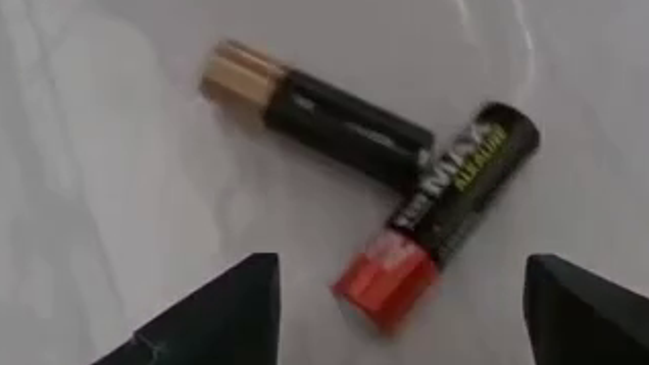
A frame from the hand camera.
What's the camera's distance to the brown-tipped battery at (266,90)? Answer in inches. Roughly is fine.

5 inches

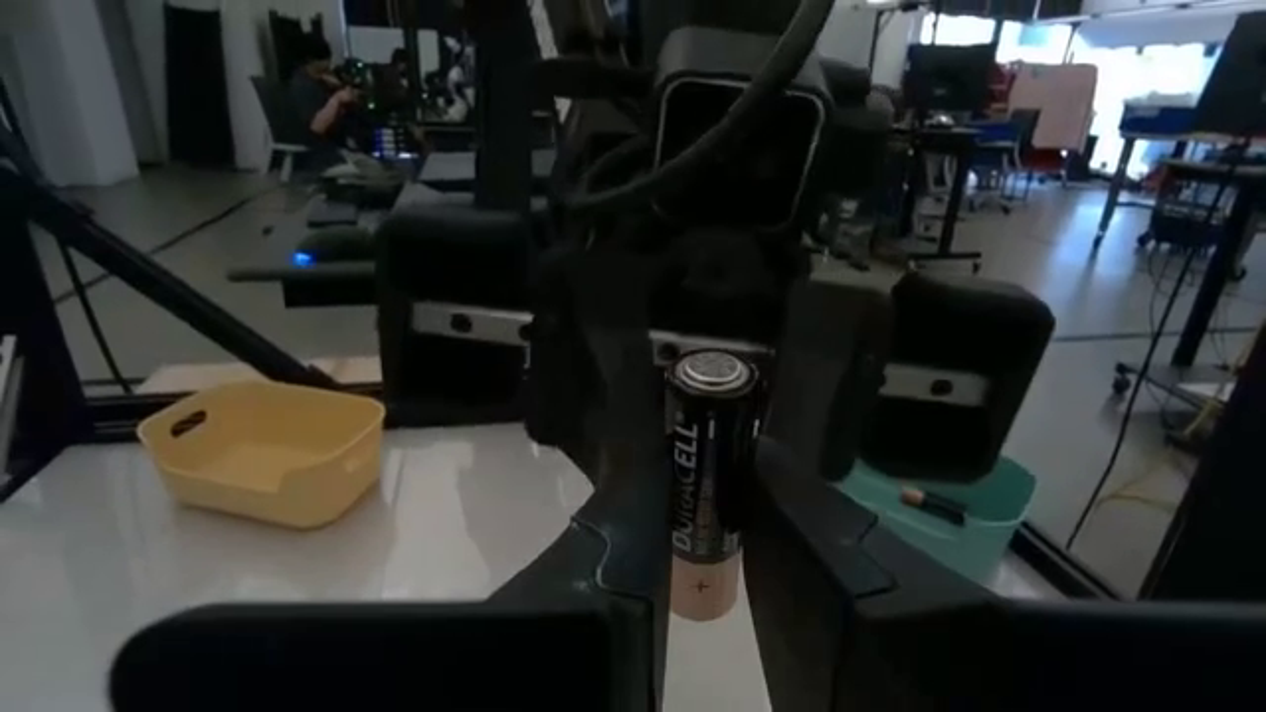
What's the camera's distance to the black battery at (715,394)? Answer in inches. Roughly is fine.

4 inches

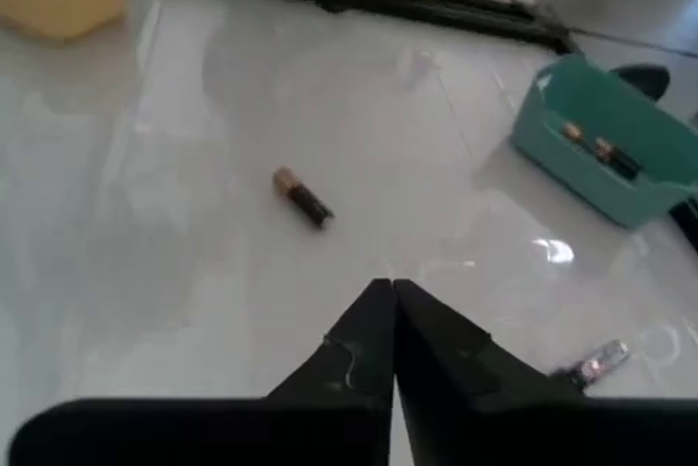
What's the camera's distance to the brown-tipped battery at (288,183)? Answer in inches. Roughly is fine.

12 inches

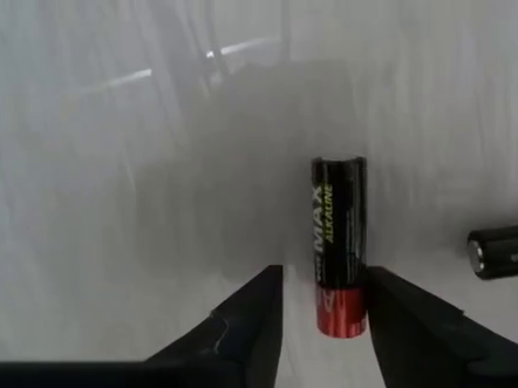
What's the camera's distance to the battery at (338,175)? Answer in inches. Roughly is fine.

4 inches

